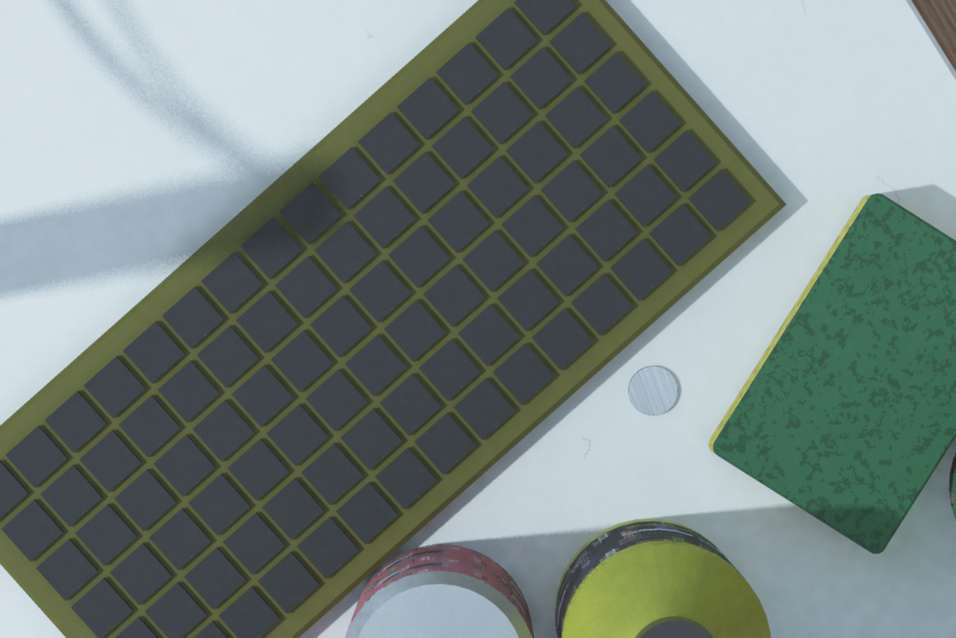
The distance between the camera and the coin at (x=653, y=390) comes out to 4.2 feet.
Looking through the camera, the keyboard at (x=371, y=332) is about 4.1 feet away.
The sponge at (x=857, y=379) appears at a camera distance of 4.1 feet.
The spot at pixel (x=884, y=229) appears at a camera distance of 4.1 feet.
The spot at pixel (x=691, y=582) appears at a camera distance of 3.7 feet.
